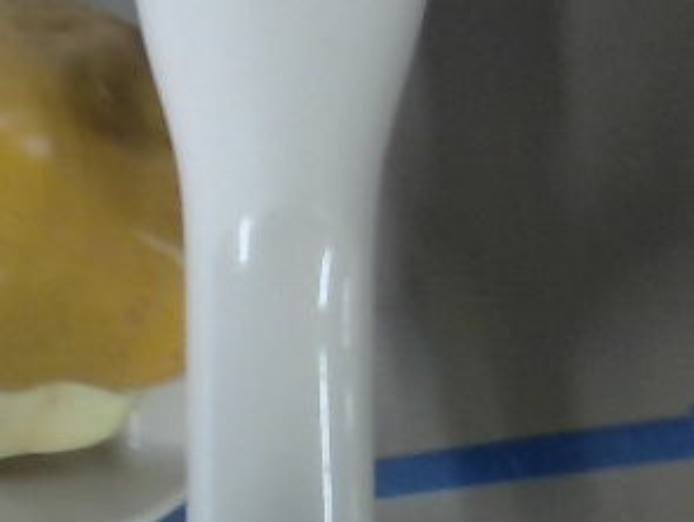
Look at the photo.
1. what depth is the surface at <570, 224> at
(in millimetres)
215 mm.
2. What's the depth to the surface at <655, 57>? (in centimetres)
20.4 cm.
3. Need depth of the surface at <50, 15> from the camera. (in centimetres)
17.7 cm.
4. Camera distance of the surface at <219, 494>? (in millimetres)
124 mm.
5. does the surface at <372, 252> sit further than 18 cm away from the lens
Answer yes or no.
No.
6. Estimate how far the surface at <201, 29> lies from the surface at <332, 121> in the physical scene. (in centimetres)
1.8 cm.
